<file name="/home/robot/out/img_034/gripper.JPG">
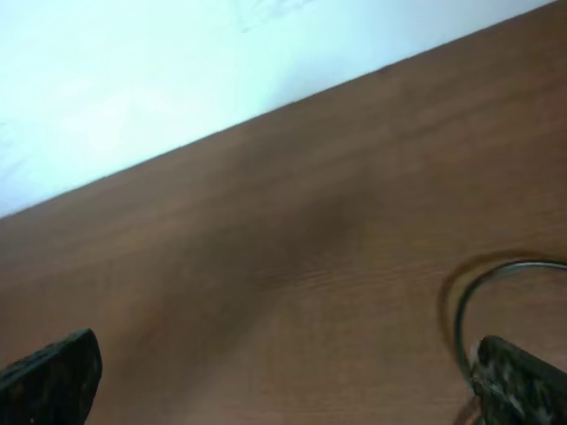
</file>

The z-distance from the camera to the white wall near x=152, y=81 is 45.3 cm.
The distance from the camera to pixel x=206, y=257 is 44.6 cm.
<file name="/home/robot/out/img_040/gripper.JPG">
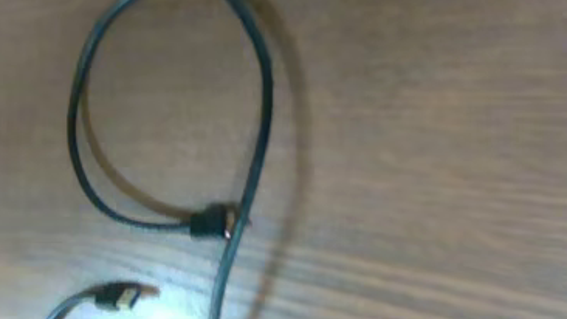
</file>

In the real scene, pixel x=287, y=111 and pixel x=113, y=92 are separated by 12.2 cm, point to point.
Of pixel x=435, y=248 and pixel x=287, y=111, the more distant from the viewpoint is pixel x=287, y=111.
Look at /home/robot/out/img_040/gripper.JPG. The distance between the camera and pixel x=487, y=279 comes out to 20.5 cm.
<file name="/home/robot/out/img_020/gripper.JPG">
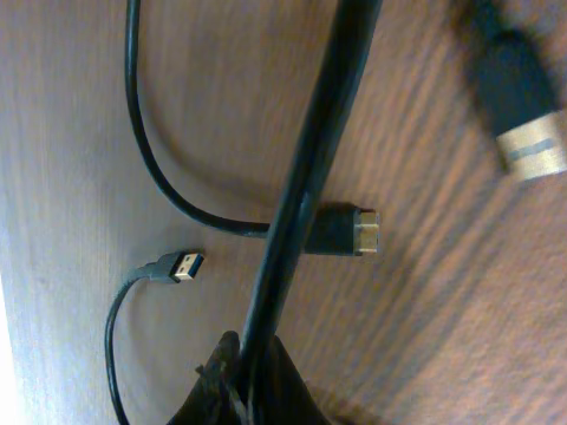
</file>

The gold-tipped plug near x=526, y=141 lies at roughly 9.5 cm from the camera.
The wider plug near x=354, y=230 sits 12.0 cm from the camera.
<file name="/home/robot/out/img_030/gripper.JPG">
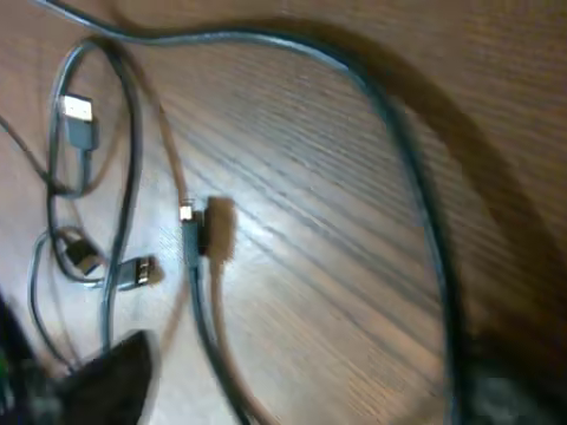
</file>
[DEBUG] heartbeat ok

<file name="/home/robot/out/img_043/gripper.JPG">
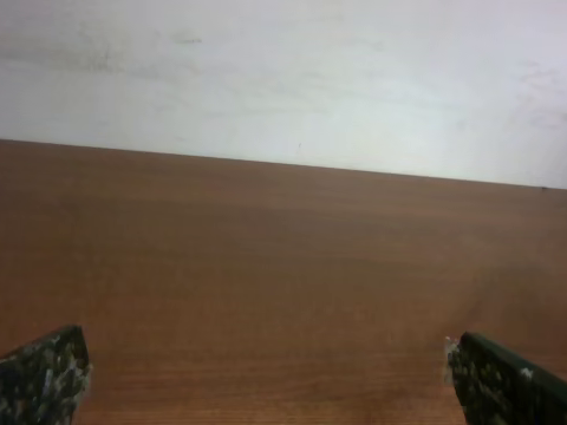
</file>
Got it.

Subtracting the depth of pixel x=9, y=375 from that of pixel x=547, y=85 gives 55.5 cm.
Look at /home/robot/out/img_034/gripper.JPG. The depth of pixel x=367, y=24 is 39.3 cm.
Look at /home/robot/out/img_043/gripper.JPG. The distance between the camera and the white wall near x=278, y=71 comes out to 56.0 cm.
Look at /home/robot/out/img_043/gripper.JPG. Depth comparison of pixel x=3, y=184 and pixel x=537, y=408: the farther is pixel x=3, y=184.
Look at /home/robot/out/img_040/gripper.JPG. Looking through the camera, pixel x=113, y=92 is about 30.6 cm away.
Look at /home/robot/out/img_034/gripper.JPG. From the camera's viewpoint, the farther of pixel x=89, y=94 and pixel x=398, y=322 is pixel x=89, y=94.
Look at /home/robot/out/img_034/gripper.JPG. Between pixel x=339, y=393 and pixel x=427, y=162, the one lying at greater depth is pixel x=427, y=162.
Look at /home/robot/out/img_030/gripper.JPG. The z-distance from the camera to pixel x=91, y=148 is 23.3 cm.
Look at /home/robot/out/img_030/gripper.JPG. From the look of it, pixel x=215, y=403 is 18.2 cm from the camera.
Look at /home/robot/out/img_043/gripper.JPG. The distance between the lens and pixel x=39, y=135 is 56.1 cm.
